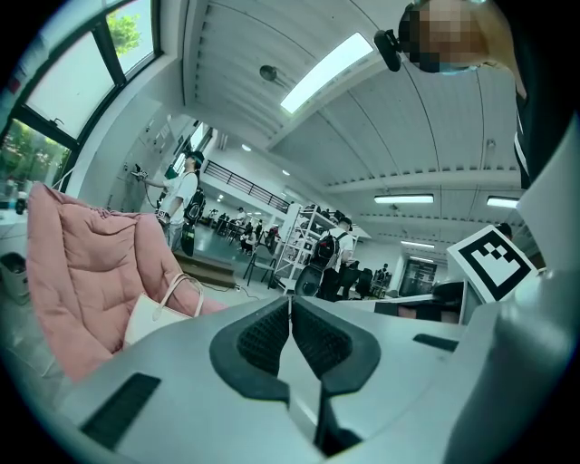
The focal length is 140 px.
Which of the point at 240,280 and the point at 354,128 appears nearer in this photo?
the point at 354,128

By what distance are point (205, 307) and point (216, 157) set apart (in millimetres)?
5005

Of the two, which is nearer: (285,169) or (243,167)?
(285,169)

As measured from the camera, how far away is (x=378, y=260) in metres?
4.689

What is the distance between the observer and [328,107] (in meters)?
1.481

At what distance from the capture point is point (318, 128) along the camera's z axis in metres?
1.909

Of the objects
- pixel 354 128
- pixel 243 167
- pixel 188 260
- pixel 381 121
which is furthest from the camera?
pixel 243 167

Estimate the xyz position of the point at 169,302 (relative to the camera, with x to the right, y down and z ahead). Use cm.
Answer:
(-52.3, 31.6, 45.2)

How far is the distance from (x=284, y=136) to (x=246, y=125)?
0.867m

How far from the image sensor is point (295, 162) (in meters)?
3.028

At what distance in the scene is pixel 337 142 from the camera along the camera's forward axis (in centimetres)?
206.3

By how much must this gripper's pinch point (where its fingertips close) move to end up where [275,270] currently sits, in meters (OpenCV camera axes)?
(-0.293, 0.856, 2.938)

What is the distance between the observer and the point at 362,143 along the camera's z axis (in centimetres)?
185.8

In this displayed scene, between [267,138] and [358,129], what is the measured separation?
1755 mm

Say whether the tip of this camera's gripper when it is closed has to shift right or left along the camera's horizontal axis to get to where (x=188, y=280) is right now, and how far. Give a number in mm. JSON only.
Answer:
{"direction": "left", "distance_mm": 521}

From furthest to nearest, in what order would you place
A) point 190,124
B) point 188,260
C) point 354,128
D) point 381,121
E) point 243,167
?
point 243,167, point 190,124, point 188,260, point 354,128, point 381,121

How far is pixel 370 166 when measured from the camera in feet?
7.407

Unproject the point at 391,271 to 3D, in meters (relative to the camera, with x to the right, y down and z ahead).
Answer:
(3.793, 1.523, 4.326)

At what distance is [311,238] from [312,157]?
1.801 metres

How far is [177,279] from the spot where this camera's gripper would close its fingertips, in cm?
70.5

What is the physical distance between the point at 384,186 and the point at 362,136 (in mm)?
1172

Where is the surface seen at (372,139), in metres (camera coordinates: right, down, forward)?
(1.275, -1.399, 1.698)

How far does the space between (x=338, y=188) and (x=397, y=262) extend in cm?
367.6

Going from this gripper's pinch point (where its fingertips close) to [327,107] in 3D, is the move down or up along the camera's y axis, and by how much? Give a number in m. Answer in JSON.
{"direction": "up", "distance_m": 1.742}

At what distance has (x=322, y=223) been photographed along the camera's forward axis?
3.226 meters

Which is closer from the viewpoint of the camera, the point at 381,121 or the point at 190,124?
the point at 381,121

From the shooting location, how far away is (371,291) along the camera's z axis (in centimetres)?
409.3
